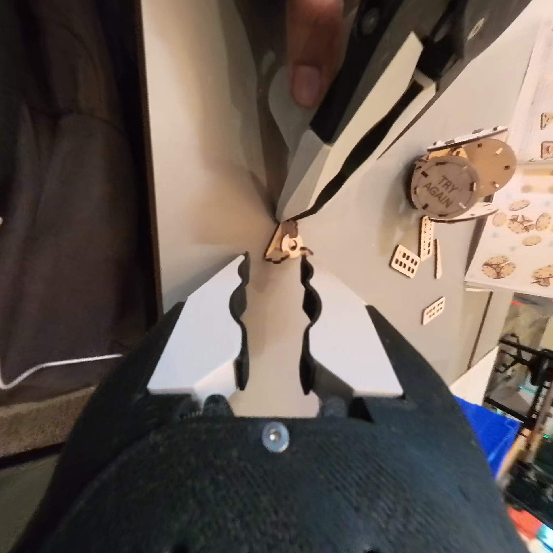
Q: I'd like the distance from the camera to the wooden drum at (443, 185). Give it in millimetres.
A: 197 mm
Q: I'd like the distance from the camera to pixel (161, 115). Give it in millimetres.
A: 113 mm
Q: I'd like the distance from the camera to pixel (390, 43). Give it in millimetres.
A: 73 mm
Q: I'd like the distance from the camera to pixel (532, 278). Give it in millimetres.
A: 328 mm
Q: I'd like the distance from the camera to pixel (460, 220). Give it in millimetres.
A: 207 mm
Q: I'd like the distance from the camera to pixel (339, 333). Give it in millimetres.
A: 80 mm
